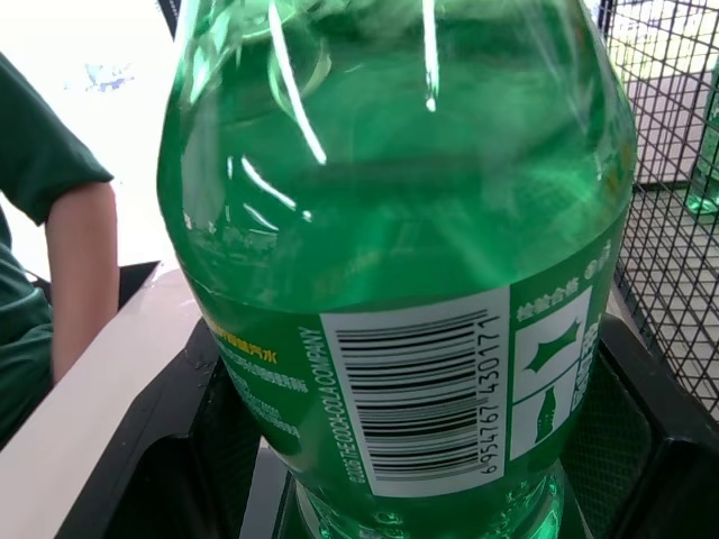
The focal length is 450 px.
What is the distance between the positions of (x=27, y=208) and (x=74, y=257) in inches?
2.96

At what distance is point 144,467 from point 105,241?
542mm

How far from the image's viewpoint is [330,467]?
0.060 m

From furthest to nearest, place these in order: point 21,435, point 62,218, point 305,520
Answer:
point 62,218 > point 21,435 > point 305,520

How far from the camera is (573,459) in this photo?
0.071 meters

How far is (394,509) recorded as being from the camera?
0.061 metres

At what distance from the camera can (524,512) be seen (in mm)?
69

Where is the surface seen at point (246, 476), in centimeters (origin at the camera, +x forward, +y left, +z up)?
(7.1, 1.8, -3.3)

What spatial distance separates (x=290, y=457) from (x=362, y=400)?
1.9cm

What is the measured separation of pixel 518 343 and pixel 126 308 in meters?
0.418

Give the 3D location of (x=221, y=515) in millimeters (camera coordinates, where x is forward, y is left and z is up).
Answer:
(64, 20, -36)

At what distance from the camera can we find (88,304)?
19.79 inches

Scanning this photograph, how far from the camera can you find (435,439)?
0.055m

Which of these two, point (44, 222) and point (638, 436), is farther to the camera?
point (44, 222)

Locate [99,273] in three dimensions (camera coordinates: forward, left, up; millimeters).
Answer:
(514, 304, -2)

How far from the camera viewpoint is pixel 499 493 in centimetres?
6.3

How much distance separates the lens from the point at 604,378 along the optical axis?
6.5 cm

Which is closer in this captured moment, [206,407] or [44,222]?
[206,407]

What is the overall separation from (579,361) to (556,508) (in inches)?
1.40

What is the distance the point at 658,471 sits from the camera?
56mm

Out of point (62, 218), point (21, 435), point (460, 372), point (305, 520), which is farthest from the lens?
point (62, 218)

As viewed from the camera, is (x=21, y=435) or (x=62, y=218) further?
(x=62, y=218)
